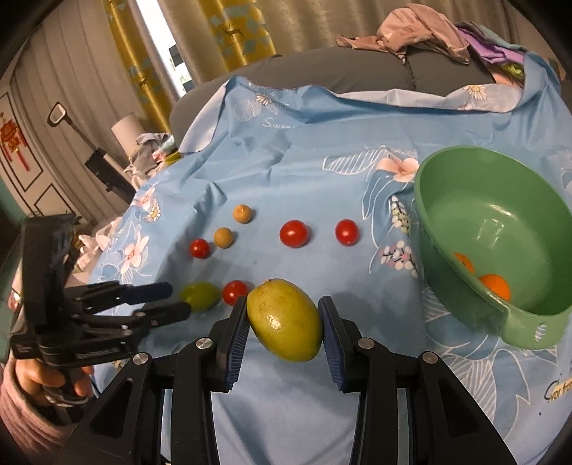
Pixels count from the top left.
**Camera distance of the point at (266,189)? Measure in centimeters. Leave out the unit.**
33.9

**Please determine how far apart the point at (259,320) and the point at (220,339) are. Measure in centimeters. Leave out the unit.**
2.2

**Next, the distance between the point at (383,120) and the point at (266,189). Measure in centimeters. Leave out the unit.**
33.5

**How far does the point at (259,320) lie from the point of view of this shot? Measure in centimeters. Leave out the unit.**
9.9

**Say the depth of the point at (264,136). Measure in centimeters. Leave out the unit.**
49.9

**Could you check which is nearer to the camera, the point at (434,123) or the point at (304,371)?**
point at (304,371)

